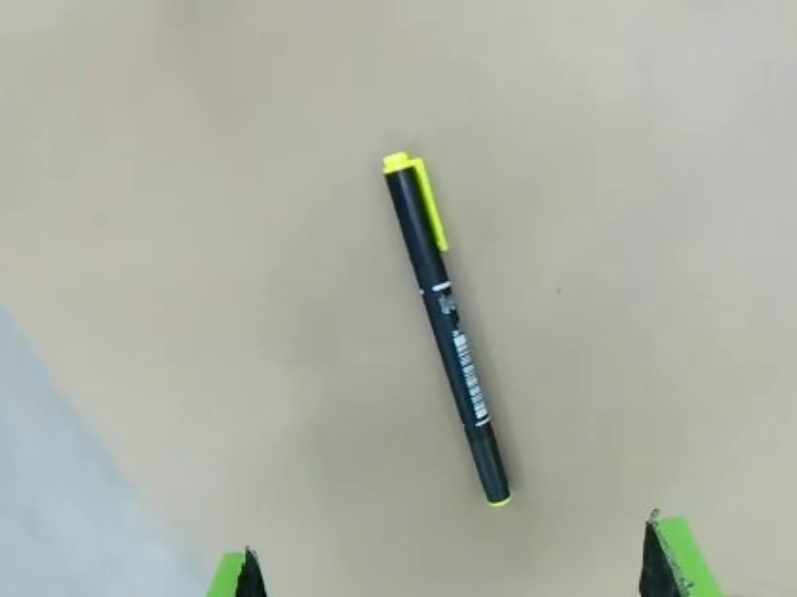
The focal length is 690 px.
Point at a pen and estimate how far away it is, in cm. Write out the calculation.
Location: (449, 327)
Edges: (399, 152), (500, 505)
Size in the image = √((500 − 399)² + (505 − 152)²) = 367 px
True size ≈ 13.6 cm
Distance from the camera = focal length × true size / size in the image = 690 × 13.6 / 367 = 25.6 cm
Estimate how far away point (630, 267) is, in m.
0.23
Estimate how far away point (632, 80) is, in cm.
21.6
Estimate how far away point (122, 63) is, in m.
0.25
